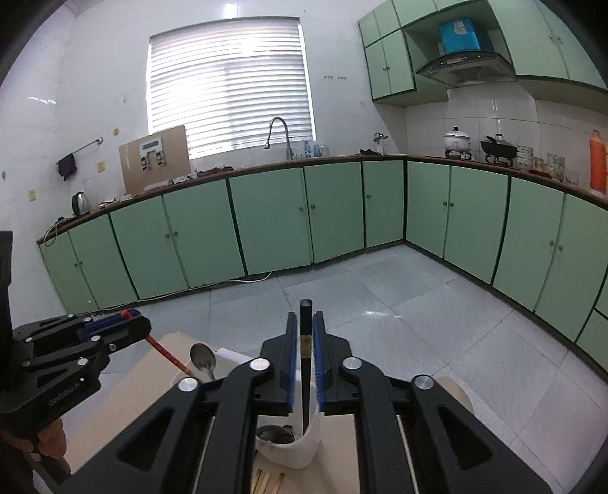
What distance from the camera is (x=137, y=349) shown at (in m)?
1.04

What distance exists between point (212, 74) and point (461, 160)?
2.06 m

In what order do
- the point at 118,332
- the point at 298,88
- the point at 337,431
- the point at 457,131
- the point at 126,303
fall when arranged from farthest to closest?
1. the point at 298,88
2. the point at 126,303
3. the point at 457,131
4. the point at 337,431
5. the point at 118,332

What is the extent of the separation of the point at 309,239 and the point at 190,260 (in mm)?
836

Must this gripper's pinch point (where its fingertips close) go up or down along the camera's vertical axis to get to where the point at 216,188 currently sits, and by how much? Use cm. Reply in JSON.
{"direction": "up", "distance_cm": 47.5}

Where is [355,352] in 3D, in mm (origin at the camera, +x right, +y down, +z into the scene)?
(232, 422, 983)

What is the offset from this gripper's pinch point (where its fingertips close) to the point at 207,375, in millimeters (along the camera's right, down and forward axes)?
(-113, 100, 104)

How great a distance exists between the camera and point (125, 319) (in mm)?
132

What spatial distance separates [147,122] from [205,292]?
60.31 inches

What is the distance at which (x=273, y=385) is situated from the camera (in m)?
0.07

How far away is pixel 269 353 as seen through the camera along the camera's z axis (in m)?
0.09

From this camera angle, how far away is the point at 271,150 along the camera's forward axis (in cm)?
186.0

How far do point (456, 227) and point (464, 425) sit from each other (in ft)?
5.47

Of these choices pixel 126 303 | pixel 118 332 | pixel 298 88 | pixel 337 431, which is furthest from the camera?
pixel 298 88

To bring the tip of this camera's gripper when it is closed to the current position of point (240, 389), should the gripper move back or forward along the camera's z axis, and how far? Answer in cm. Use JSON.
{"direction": "back", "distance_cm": 6.6}

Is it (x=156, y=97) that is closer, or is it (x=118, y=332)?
(x=118, y=332)

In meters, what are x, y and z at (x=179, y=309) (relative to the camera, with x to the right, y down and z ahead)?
(-0.839, 0.344, 1.391)

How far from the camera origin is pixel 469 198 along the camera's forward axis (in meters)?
1.18

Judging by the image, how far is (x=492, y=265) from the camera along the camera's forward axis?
43.58 inches

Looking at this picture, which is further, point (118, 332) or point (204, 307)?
point (204, 307)

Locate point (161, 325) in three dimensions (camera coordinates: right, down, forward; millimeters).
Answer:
(-906, 424, 1247)

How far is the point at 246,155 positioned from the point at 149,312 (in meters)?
1.46

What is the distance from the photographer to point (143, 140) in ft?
3.99

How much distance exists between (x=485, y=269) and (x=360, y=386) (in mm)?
1592

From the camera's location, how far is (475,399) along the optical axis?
1.975 feet

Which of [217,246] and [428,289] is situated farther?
[217,246]

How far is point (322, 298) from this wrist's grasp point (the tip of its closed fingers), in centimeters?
128.7
